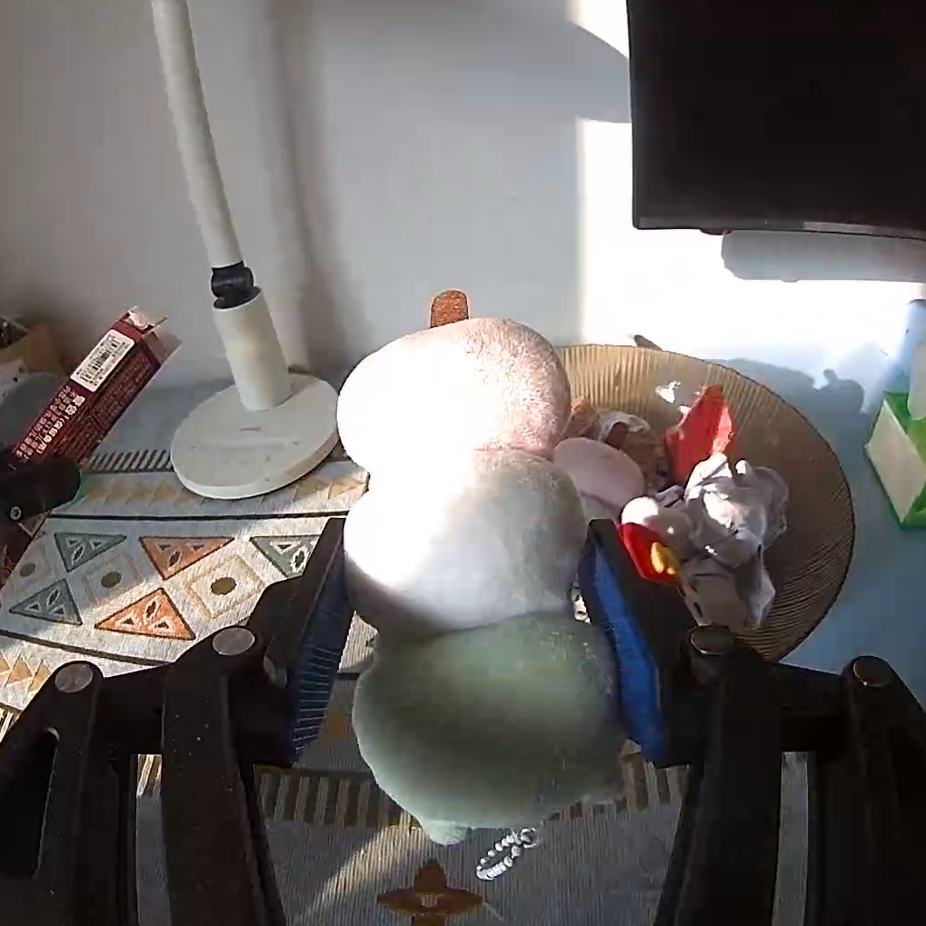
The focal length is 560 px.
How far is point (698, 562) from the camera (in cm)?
24.0
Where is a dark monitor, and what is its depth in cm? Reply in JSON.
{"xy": [804, 17], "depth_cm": 26.0}
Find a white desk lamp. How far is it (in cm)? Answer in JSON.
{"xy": [264, 432], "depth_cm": 44.2}
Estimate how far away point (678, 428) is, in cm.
32.5
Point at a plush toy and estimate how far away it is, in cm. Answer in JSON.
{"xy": [486, 719], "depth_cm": 8.3}
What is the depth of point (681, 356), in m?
0.372
